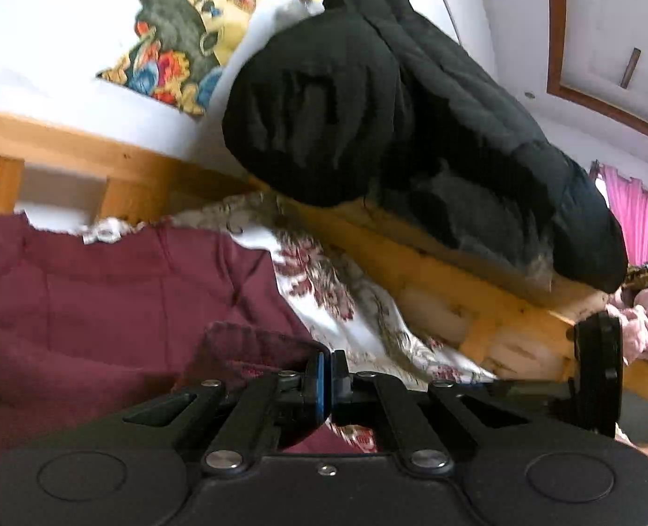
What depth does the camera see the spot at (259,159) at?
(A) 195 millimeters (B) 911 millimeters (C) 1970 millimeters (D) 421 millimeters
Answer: (D)
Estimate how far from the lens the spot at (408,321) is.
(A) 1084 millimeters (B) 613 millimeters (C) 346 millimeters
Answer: (B)
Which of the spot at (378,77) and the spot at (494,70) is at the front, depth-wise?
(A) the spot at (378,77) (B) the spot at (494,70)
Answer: (A)
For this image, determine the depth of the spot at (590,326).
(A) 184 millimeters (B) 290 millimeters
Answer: (A)
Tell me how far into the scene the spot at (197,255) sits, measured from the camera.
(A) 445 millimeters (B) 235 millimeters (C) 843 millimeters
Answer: (A)
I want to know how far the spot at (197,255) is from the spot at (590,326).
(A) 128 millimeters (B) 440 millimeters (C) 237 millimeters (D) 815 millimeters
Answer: (B)
